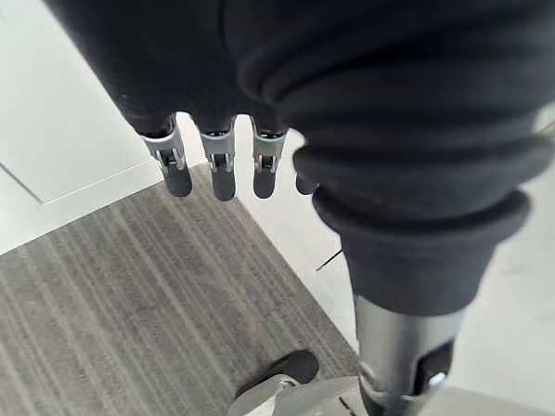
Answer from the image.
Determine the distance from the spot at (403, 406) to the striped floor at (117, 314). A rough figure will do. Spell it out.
sixty-two centimetres
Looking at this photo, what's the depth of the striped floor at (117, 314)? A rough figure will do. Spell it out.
fifty-six centimetres
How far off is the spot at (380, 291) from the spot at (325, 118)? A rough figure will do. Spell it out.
four centimetres
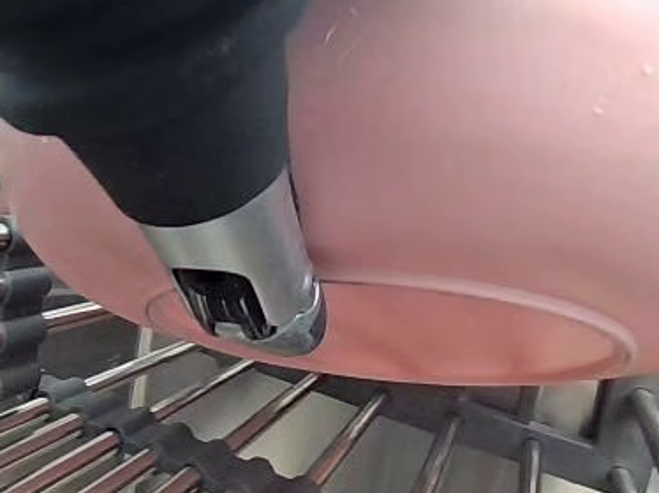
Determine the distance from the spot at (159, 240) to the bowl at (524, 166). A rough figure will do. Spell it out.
five centimetres
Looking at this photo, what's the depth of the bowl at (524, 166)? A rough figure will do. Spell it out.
seven centimetres
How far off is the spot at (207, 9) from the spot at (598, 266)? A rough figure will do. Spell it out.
seven centimetres
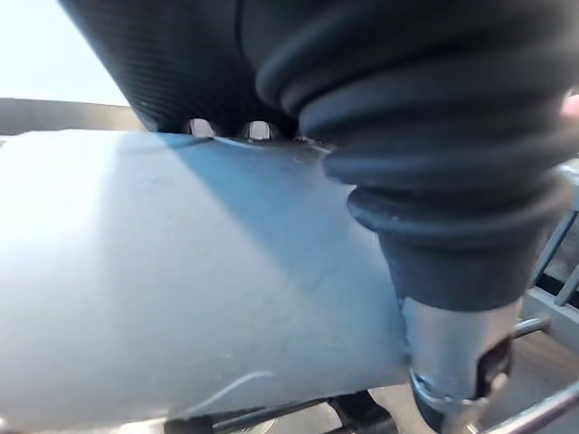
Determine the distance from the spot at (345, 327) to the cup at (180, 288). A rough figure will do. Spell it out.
four centimetres
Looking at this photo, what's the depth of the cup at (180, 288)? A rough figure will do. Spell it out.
six centimetres
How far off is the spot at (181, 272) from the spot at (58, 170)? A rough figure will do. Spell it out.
four centimetres
